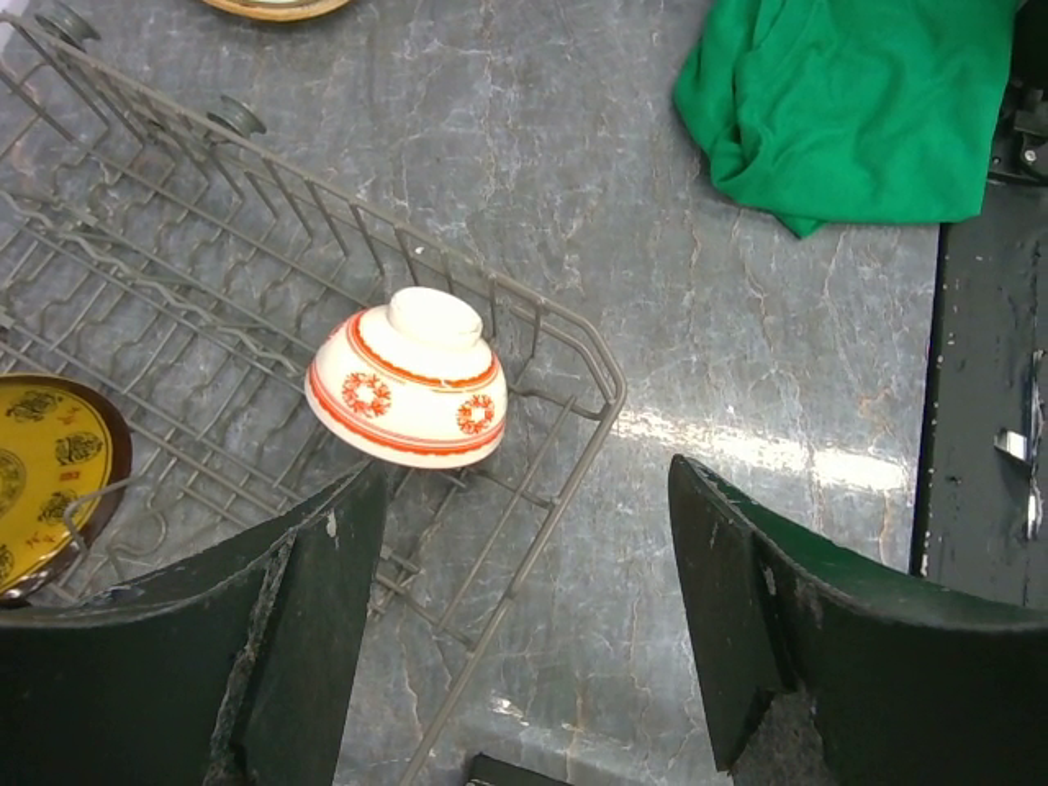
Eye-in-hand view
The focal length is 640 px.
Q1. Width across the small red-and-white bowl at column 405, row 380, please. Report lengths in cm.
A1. approx. 9.1 centimeters

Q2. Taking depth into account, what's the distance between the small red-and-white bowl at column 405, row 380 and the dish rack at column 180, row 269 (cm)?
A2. approx. 23.0 centimeters

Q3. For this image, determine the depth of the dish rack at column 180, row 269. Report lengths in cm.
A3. approx. 43.5 centimeters

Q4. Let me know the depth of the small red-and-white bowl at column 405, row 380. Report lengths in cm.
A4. approx. 31.2 centimeters

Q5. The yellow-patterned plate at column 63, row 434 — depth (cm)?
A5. approx. 35.4 centimeters

